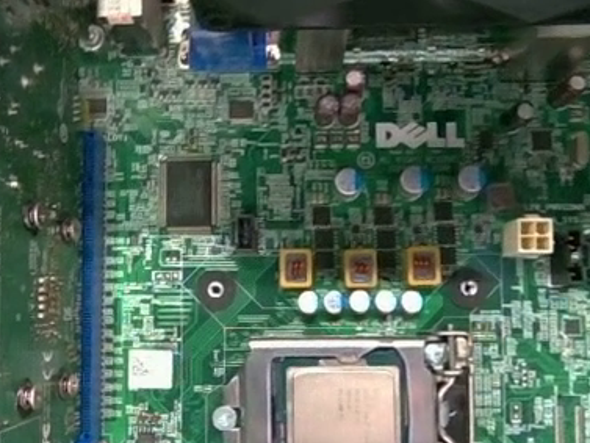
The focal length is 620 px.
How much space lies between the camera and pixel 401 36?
197 mm

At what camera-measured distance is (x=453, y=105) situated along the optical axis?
195 mm

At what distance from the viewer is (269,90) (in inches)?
7.65

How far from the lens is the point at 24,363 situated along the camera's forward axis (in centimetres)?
13.3

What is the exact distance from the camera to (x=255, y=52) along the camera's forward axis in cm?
19.2

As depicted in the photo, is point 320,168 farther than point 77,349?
Yes

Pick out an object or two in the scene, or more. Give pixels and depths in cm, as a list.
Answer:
- green board (487,349): 18.3 cm
- socket (451,415): 17.9 cm
- cpu (343,418): 17.4 cm

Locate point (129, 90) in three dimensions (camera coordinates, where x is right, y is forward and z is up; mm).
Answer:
(-51, 194, 40)

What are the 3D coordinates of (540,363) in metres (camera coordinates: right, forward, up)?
(0.072, 0.183, -0.042)

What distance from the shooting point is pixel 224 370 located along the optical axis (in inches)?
7.15

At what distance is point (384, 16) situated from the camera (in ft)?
0.475

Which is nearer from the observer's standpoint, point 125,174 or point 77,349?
point 77,349

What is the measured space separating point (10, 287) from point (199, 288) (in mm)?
65

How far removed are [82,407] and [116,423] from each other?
0.015m

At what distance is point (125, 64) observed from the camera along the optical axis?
0.641ft

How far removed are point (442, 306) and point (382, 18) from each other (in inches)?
3.34

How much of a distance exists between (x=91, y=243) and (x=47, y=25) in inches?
2.31
